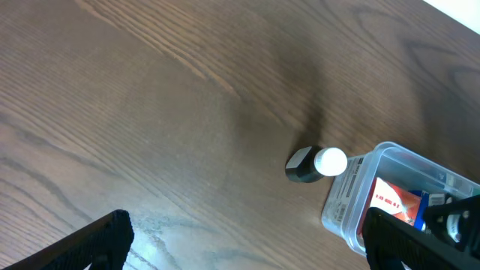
From the wrist camera view, is the container at (392, 163) on the gripper's left side?
[A] No
[B] Yes
A
From the wrist camera view, is the white cap at (331, 157) on the gripper's left side?
[A] Yes
[B] No
B
